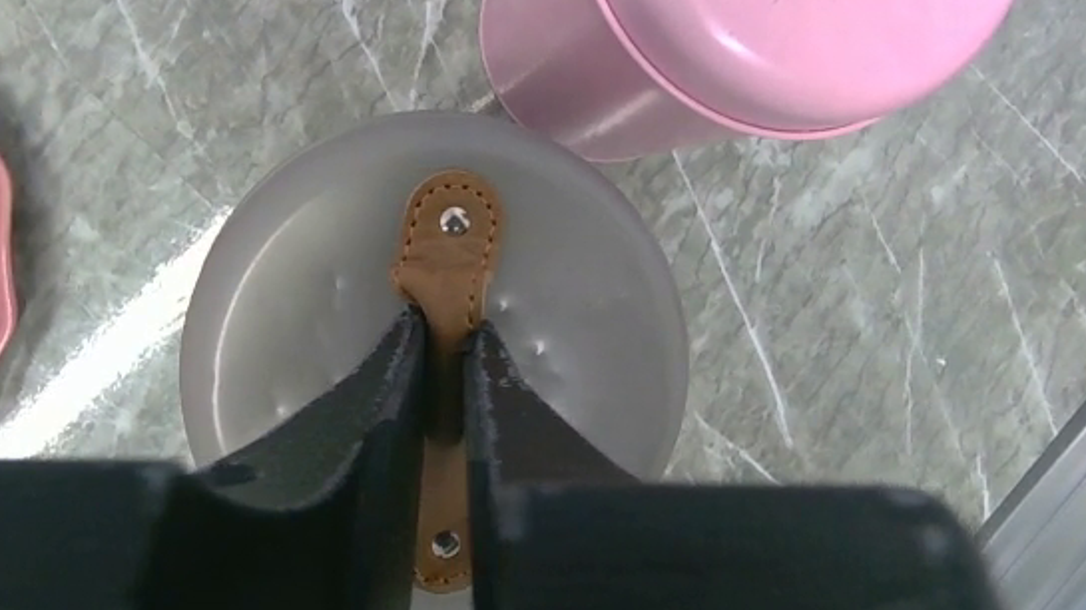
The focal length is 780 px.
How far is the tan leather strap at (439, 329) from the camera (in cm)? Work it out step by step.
Physical span ≈ 8.2 cm
Edges: (417, 583), (453, 170)
Span in pixels = √((453 - 417)² + (583 - 170)²) = 415 px
Distance from the camera = focal length · physical span / span in pixels = 780 · 8.2 / 415 = 15.4 cm
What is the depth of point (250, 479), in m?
0.073
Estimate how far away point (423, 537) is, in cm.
15.2
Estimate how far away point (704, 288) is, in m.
0.338
